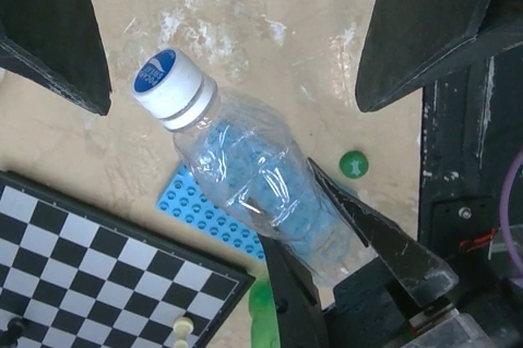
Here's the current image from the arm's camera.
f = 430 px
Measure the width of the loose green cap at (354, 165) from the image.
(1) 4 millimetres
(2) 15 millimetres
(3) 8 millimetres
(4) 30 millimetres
(4)
